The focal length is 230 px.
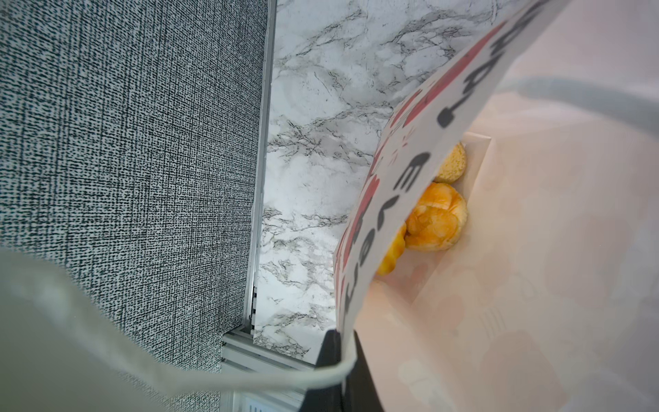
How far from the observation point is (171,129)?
0.322m

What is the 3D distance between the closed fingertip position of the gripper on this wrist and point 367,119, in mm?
312

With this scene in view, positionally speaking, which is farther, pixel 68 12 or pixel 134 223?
pixel 134 223

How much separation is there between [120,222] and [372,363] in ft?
1.065

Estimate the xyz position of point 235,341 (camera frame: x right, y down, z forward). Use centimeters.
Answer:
(-18.7, 22.7, 42.6)

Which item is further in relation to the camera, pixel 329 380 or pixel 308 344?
pixel 308 344

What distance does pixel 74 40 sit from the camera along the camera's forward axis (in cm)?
23.1

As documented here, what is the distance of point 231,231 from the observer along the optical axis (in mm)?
436

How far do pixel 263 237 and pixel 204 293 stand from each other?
132 millimetres

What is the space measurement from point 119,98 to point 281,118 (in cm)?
20.5

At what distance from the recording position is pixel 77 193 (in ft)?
0.796

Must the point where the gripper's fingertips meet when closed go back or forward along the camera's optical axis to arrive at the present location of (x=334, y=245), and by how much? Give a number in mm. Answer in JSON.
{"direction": "forward", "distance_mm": 266}

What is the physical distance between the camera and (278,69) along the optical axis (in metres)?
0.397

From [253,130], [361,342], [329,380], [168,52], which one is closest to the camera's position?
[329,380]

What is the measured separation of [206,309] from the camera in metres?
0.397

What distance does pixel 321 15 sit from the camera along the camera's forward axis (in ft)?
1.218

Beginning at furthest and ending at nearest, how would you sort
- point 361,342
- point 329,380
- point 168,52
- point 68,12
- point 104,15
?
point 168,52
point 104,15
point 68,12
point 361,342
point 329,380

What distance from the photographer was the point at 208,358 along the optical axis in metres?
0.410

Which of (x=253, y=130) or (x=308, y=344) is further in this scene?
(x=253, y=130)

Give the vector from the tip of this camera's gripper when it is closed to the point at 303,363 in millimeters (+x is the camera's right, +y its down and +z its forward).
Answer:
(-55, 185, 284)

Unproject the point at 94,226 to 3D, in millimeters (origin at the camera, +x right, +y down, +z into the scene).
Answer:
(-271, 16, 257)

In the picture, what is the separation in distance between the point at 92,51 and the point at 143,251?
217mm

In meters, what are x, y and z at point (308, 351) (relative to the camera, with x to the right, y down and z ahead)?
(-0.046, 0.215, 0.375)

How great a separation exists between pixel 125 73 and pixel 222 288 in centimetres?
32.8

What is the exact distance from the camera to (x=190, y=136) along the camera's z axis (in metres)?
0.348

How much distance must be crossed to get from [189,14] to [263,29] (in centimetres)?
16.9

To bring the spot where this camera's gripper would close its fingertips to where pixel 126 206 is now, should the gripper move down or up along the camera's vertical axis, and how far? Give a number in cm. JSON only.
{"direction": "up", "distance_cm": 5.5}
